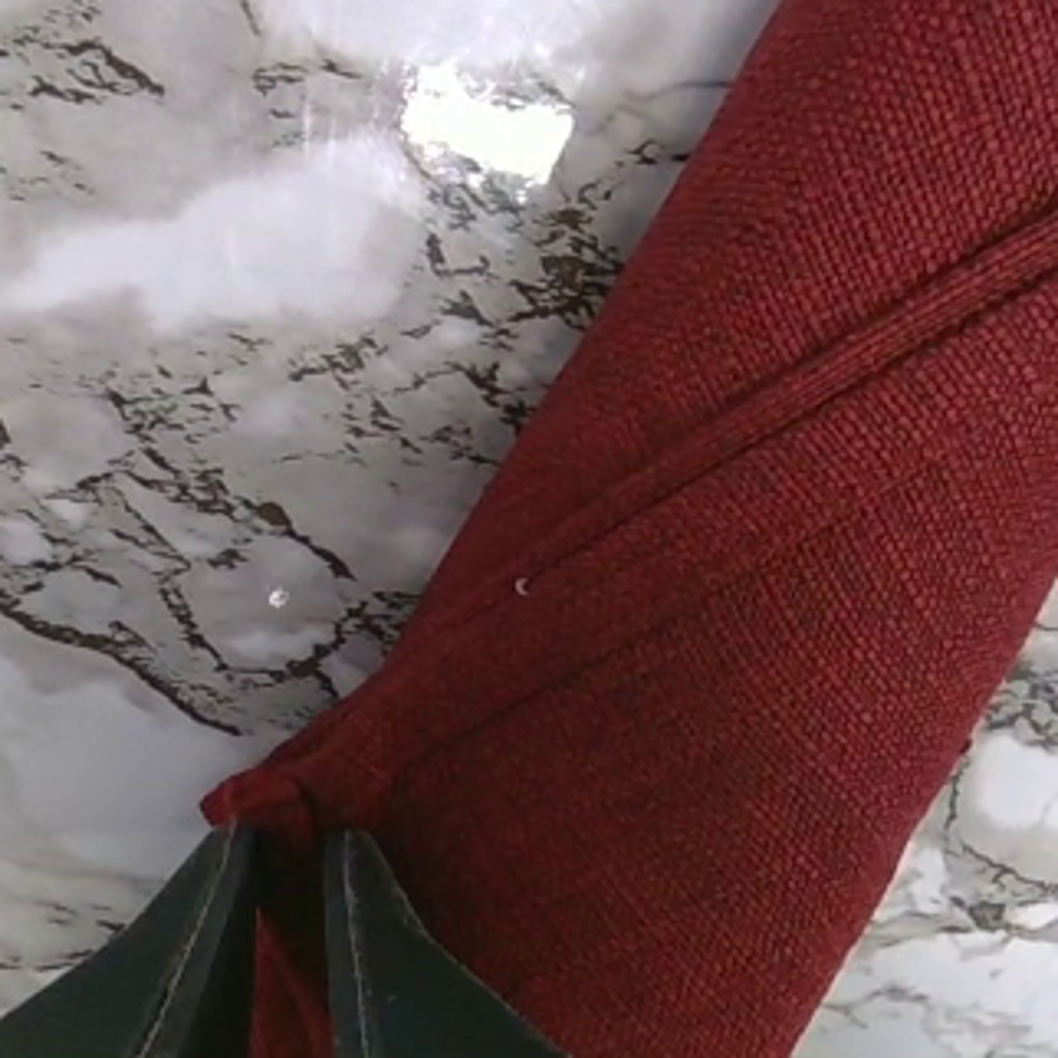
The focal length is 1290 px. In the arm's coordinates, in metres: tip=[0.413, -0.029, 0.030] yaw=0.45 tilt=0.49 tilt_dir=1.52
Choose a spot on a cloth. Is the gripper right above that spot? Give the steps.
Cloth: at (1026, 126)
Where the gripper would land: (284, 851)
Error right in the image ≈ 0.076 m
Error up in the image ≈ 0.078 m
Image right, in the arm's axes = (cos(yaw), sin(yaw)) = (cos(0.45), sin(0.45)) = (0.900, 0.435)
Image up, in the arm's axes = (-sin(yaw), cos(yaw)) = (-0.435, 0.900)
Move = error right × image right + error up × image up = 0.076 × (0.900, 0.435) + 0.078 × (-0.435, 0.900) = (0.034, 0.103) m
Target = tip + move = (0.413, -0.029) + (0.034, 0.103) = (0.447, 0.074) m
Distance to move = √(0.034² + 0.103²) = 0.108 m
Lined up (within 0.02 m)? 0.108 ≥ 0.02, so no
